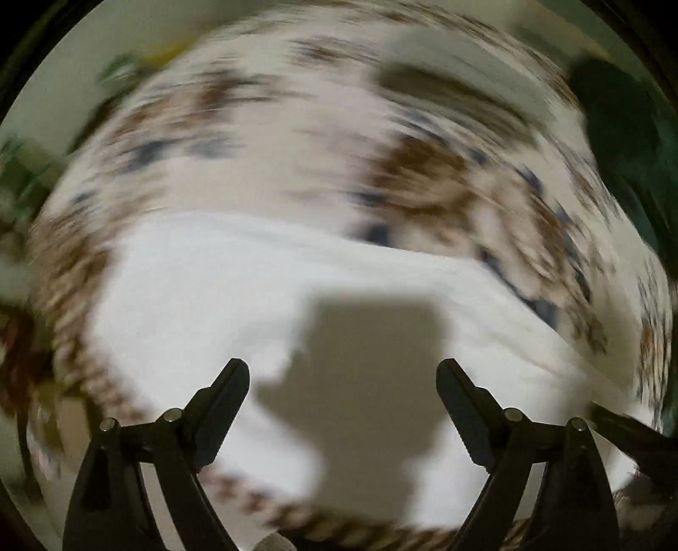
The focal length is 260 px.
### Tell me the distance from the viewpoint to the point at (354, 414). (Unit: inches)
It's 6.3 in away.

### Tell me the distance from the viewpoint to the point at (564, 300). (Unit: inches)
It's 7.9 in away.

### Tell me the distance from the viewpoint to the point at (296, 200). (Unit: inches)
It's 8.0 in away.

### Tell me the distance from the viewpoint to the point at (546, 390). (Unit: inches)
It's 6.7 in away.

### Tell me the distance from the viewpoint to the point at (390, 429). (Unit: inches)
It's 6.2 in away.

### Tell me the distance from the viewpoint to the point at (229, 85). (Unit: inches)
It's 10.5 in away.

